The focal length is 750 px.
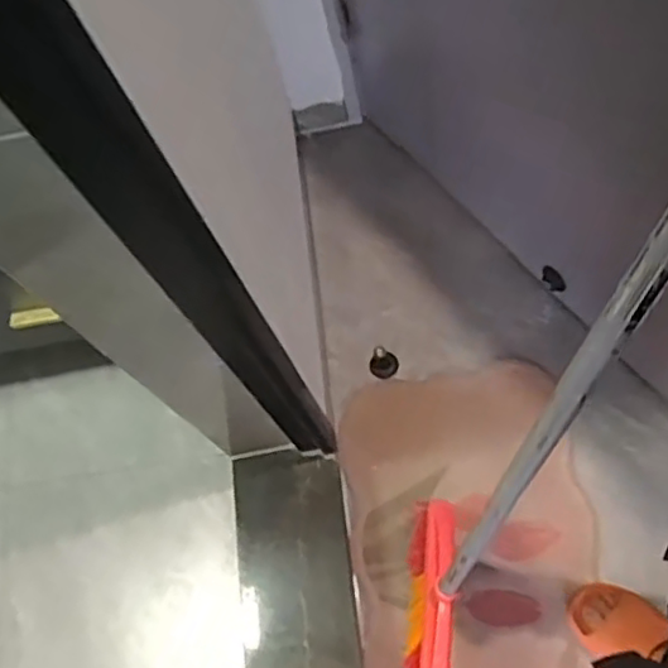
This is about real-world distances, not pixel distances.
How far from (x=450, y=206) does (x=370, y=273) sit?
23.4cm

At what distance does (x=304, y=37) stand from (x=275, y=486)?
782 millimetres

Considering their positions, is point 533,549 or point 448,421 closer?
point 533,549

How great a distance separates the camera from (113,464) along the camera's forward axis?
123.8cm

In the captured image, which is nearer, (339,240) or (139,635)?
(139,635)

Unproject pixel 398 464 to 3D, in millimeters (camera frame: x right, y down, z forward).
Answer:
(109, 218, 1250)

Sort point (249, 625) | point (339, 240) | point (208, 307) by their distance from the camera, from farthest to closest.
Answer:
point (339, 240), point (249, 625), point (208, 307)

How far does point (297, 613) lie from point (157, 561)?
24.8 cm

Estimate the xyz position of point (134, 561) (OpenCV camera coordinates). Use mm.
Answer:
(-309, 355, 1185)

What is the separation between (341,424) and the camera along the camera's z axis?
1297 mm

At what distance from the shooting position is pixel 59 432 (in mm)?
1267

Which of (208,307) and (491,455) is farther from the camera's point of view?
(491,455)

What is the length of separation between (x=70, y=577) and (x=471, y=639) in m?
0.627

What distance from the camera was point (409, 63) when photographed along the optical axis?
4.464 ft

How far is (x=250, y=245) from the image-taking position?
1.201m

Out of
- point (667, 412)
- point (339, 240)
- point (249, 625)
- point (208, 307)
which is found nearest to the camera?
point (208, 307)

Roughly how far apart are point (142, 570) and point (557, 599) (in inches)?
25.25

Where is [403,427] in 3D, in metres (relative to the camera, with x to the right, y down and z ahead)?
(0.121, 0.161, 1.279)

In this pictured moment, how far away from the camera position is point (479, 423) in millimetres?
1260

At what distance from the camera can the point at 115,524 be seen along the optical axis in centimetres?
121.4

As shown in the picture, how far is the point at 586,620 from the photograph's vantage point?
1.064 metres

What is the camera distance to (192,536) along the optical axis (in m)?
1.183

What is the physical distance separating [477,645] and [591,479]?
0.312m
